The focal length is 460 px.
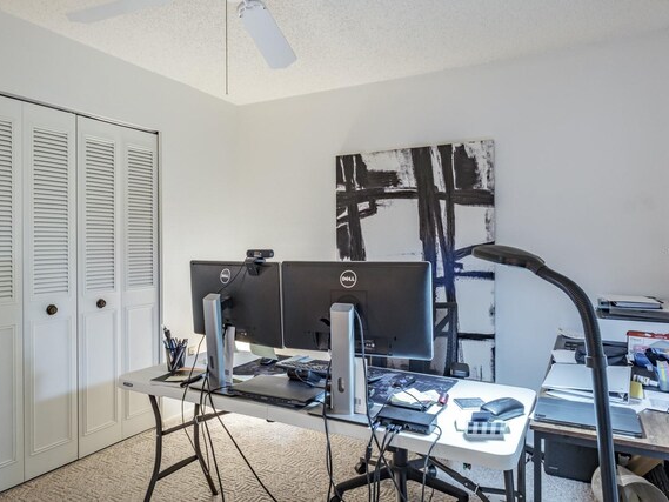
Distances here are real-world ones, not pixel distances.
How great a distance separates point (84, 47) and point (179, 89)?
2.43 ft

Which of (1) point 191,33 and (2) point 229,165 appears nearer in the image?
(1) point 191,33

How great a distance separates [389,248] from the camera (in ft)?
10.9

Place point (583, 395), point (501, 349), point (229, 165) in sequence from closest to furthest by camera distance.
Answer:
point (583, 395) < point (501, 349) < point (229, 165)

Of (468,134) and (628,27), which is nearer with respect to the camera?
(628,27)

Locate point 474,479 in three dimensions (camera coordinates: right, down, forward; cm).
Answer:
(77, 125, 252)

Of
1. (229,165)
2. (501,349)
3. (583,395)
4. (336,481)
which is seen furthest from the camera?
(229,165)

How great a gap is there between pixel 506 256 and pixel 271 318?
3.82ft

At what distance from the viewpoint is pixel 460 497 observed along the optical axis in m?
2.01

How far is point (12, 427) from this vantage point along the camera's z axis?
248 centimetres

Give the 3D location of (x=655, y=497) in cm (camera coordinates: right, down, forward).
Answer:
(146, 112, 209)

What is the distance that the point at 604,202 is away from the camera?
273cm

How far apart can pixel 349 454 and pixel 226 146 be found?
261cm

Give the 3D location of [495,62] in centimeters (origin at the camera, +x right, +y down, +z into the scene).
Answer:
(106, -124, 303)

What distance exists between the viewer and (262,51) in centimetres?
208

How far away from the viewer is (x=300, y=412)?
1629 millimetres

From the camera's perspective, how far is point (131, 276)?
3117 mm

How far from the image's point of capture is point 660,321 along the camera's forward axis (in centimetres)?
225

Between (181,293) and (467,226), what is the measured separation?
7.01 feet

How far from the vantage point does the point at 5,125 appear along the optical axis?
2.46 meters

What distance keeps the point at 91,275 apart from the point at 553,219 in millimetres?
2916

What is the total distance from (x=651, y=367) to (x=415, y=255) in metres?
1.54

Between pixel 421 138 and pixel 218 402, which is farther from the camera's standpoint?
pixel 421 138
